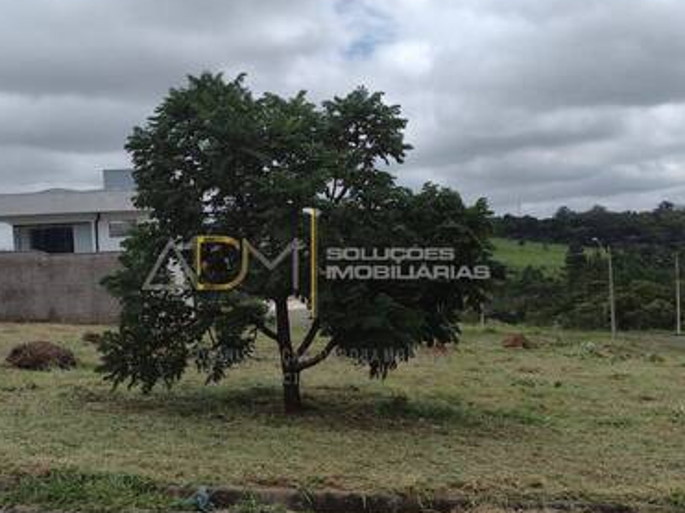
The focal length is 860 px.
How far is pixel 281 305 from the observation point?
29.3ft

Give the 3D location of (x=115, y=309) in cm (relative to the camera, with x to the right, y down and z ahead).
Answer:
(-615, 143, 2306)

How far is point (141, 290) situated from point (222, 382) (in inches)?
126

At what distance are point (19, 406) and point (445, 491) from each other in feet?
16.5

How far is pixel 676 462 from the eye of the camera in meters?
7.55

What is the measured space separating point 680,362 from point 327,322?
12.7 metres

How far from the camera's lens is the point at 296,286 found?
8282 mm

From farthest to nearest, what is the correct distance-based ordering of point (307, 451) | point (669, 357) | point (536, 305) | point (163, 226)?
point (536, 305) → point (669, 357) → point (163, 226) → point (307, 451)

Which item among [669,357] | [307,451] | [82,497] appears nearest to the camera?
[82,497]

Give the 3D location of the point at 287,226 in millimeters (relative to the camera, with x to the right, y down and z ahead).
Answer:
(-527, -285, 8159)

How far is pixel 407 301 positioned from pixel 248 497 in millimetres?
3253

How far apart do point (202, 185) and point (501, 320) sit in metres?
35.1

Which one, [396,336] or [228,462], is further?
[396,336]

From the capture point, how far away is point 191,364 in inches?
501

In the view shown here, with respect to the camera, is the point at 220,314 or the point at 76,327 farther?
the point at 76,327

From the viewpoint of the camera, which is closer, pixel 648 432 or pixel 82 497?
pixel 82 497

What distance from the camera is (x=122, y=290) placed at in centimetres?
893

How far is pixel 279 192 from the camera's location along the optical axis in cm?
815

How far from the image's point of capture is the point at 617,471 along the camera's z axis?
7053mm

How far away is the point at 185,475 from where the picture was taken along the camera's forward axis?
629 centimetres

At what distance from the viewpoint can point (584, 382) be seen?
544 inches

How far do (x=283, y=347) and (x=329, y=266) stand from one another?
4.74ft

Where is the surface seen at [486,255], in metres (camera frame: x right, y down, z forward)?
(1.43, 0.00, 8.65)
